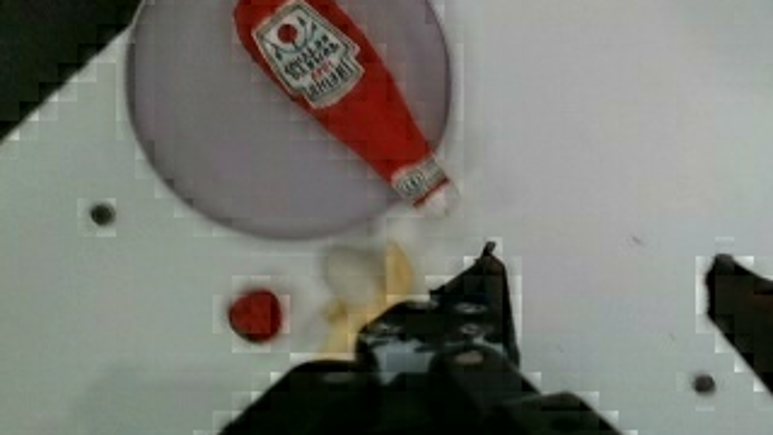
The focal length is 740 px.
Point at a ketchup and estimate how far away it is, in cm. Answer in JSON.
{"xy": [341, 93], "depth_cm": 53.1}
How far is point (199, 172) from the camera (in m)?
0.568
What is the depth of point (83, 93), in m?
0.577
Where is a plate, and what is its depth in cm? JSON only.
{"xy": [184, 134], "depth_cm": 56.4}
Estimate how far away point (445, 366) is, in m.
0.107
